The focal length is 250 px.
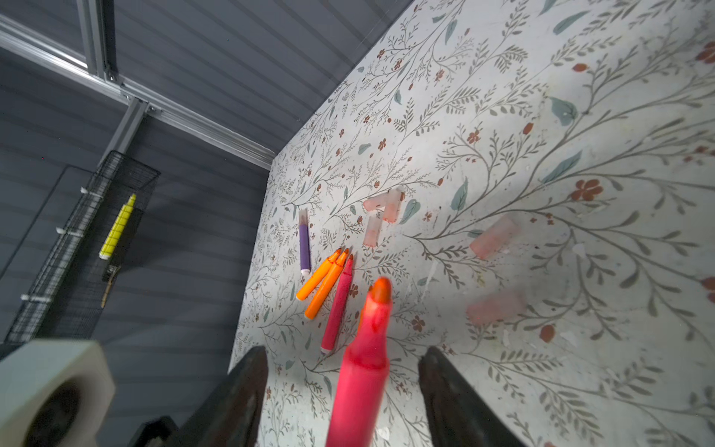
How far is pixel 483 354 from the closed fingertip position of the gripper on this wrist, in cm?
15.0

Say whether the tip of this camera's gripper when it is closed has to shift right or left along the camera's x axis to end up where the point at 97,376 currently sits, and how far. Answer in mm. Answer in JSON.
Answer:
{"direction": "left", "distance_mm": 92}

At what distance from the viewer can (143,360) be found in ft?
1.82

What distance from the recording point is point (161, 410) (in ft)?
1.80

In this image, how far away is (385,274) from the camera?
292 millimetres

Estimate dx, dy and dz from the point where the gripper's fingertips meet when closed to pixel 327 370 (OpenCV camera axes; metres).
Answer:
(-0.020, 0.133, 0.229)

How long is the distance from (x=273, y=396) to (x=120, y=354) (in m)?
0.39

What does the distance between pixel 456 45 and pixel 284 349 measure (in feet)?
1.60

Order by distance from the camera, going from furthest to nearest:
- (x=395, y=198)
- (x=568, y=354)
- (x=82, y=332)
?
(x=82, y=332) → (x=395, y=198) → (x=568, y=354)

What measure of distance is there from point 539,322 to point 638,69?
0.17 meters

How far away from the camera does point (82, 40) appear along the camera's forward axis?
0.57 meters

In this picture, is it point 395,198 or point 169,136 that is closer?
point 395,198

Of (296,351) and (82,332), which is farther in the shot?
(82,332)

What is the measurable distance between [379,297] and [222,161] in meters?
0.83

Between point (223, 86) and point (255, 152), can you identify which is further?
point (255, 152)

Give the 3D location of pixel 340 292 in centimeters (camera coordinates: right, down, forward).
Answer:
(-0.5, 9.1, 33.0)

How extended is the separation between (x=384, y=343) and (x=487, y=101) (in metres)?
0.26

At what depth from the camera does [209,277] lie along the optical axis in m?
0.67

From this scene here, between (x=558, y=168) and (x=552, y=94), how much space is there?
0.206ft

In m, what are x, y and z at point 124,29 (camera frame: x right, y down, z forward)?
(-0.476, -0.383, 0.541)

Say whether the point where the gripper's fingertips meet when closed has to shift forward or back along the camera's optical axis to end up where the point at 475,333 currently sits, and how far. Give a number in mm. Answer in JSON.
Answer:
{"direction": "forward", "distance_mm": 104}

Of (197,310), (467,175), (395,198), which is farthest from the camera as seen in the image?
(197,310)

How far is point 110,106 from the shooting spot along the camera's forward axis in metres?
0.64

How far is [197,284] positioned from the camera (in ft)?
2.14

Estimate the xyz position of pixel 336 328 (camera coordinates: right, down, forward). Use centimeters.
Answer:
(-1.1, 13.4, 32.5)

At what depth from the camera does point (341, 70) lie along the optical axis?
0.59m

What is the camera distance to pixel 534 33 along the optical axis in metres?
0.23
